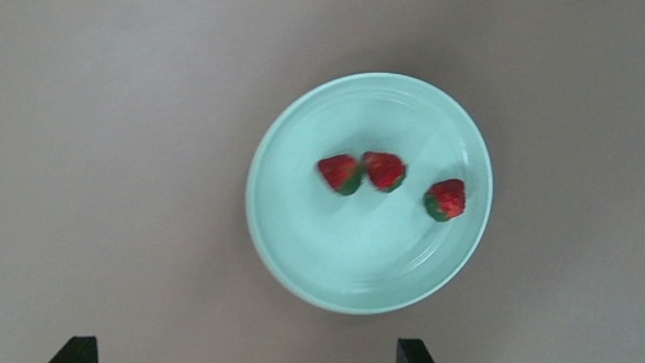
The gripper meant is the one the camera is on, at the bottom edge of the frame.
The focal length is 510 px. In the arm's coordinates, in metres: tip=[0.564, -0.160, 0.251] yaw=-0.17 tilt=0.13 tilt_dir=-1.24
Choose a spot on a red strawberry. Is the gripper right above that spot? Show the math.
Red strawberry: at (385, 168)
Where the gripper would land: (248, 177)
Offset right in the image ≈ 0.108 m
Offset up in the image ≈ 0.002 m
Image right, in the arm's axes = (cos(yaw), sin(yaw)) = (cos(-0.17), sin(-0.17)) = (0.986, -0.169)
Image up, in the arm's axes = (-sin(yaw), cos(yaw)) = (0.169, 0.986)
Move = offset right × image right + offset up × image up = 0.108 × (0.986, -0.169) + 0.002 × (0.169, 0.986) = (0.107, -0.016) m
New position = tip + move = (0.564, -0.160) + (0.107, -0.016) = (0.671, -0.176) m
Length of the move = √(0.107² + (-0.016)²) = 0.108 m
Lined up (within 0.02 m)? 0.108 ≥ 0.02, so no
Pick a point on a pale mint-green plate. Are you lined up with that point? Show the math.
Pale mint-green plate: at (364, 253)
Where the gripper would land: (248, 177)
Offset right in the image ≈ 0.097 m
Offset up in the image ≈ -0.076 m
Image right, in the arm's axes = (cos(yaw), sin(yaw)) = (cos(-0.17), sin(-0.17)) = (0.986, -0.169)
Image up, in the arm's axes = (-sin(yaw), cos(yaw)) = (0.169, 0.986)
Move = offset right × image right + offset up × image up = 0.097 × (0.986, -0.169) + (-0.076) × (0.169, 0.986) = (0.083, -0.091) m
New position = tip + move = (0.564, -0.160) + (0.083, -0.091) = (0.647, -0.251) m
Length of the move = √(0.083² + (-0.091)²) = 0.123 m
Lined up (within 0.02 m)? 0.123 ≥ 0.02, so no
